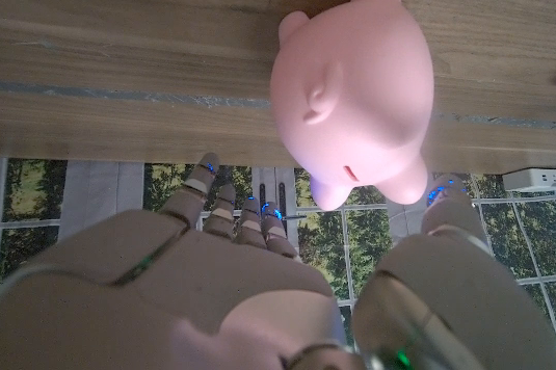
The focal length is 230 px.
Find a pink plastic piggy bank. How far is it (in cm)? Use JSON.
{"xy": [358, 95], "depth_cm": 12.8}
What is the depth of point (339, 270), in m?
0.53
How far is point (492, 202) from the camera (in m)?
0.64
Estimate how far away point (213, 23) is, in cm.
18.2
